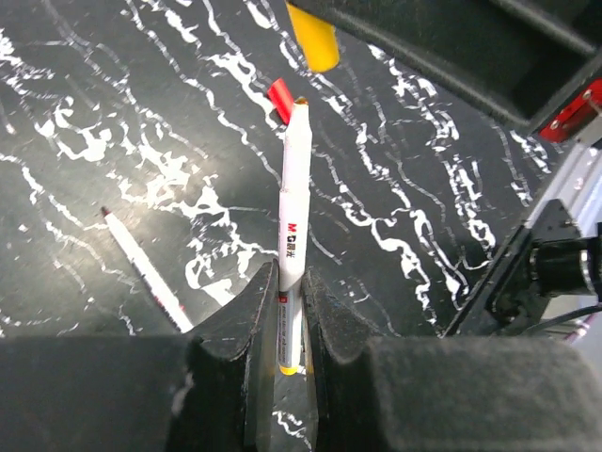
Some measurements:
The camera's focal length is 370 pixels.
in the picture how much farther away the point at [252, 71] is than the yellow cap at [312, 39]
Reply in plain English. 19.0 cm.
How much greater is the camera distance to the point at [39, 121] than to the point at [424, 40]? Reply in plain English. It's 12.9 cm farther away.
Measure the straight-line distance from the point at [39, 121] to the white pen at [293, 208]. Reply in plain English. They're about 21.0 cm apart.
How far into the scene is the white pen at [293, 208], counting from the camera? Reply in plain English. It's roughly 12.0 cm from the lens.
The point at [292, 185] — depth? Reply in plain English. Depth: 11.6 cm.
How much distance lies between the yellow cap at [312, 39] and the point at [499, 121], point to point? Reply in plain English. Just about 6.3 cm.
